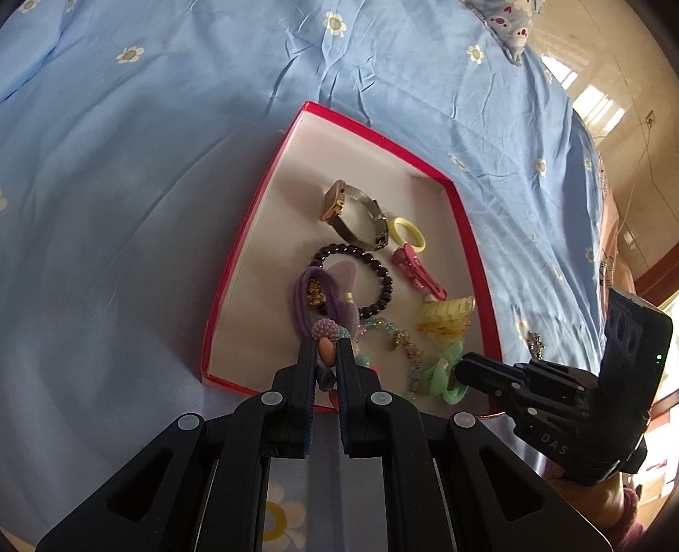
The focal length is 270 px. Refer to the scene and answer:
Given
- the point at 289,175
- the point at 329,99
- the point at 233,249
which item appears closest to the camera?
the point at 233,249

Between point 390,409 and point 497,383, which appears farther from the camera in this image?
point 497,383

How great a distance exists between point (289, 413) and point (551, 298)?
48.3 cm

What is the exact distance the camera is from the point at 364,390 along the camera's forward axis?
0.279ft

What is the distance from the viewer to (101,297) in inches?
4.09

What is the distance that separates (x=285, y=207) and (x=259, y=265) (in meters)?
0.057

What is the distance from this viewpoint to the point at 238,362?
0.408 ft

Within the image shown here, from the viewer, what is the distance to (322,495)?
108 mm

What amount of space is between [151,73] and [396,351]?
0.432 m

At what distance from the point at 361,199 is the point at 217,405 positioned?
19.6cm

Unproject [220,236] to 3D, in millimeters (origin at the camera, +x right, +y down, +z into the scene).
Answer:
(-73, -25, 155)

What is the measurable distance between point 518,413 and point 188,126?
0.352m

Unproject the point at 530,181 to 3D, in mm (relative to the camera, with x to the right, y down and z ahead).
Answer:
(488, -236, 532)

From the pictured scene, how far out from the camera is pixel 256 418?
0.065 m

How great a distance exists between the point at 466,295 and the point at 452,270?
0.096ft

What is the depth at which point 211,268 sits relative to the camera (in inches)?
5.59

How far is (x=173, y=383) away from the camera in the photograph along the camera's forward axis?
0.104 m

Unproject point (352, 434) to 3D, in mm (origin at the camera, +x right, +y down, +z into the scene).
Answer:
(4, 44, 67)

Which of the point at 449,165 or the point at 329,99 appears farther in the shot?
the point at 449,165

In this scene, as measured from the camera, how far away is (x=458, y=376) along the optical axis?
6.78 inches

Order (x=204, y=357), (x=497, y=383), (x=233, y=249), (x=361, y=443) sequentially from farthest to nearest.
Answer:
1. (x=497, y=383)
2. (x=233, y=249)
3. (x=204, y=357)
4. (x=361, y=443)

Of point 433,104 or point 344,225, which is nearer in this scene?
point 344,225

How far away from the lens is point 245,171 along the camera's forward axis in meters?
0.191
